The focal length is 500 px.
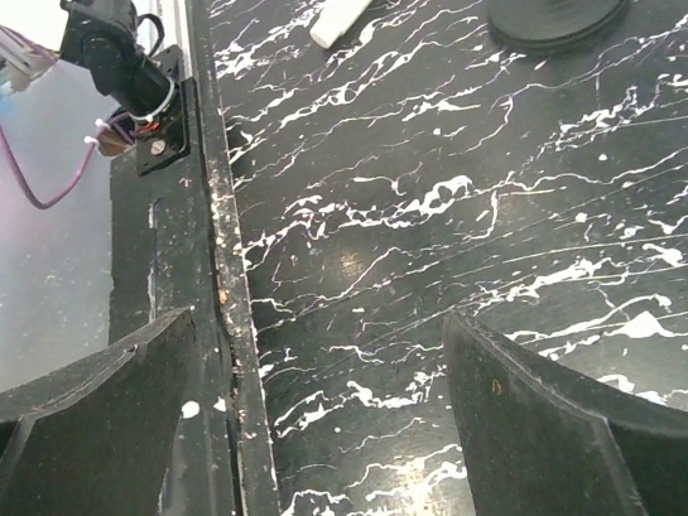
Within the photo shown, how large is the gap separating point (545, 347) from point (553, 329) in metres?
0.012

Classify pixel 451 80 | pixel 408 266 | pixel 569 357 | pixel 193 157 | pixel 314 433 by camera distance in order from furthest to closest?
pixel 193 157, pixel 451 80, pixel 408 266, pixel 314 433, pixel 569 357

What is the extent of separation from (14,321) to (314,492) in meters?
0.415

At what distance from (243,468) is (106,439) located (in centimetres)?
30.4

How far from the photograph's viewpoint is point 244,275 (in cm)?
43.6

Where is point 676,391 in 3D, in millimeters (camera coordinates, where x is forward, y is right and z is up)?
(277, 182, -73)

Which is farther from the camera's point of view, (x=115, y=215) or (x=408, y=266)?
(x=115, y=215)

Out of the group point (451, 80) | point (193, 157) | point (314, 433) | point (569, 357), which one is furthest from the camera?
point (193, 157)

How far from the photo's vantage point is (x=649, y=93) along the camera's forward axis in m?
0.356

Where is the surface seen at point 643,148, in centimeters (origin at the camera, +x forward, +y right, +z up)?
(34.1, 20.2, 7.4)

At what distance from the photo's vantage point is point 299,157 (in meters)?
0.465

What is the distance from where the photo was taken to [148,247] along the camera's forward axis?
494mm

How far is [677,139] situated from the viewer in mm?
335

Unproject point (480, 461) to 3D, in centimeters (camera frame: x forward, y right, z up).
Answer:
(11.6, 3.2, -4.7)

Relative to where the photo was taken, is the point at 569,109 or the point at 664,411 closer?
the point at 664,411

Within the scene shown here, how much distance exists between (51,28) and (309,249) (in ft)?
1.080

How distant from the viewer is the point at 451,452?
30.7 centimetres

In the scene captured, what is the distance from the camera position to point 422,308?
0.355 m

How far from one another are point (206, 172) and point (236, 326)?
0.185 metres

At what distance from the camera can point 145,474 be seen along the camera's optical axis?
0.107m

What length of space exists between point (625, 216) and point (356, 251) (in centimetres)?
18.7

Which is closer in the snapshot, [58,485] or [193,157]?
[58,485]

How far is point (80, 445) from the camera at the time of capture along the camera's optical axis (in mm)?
77
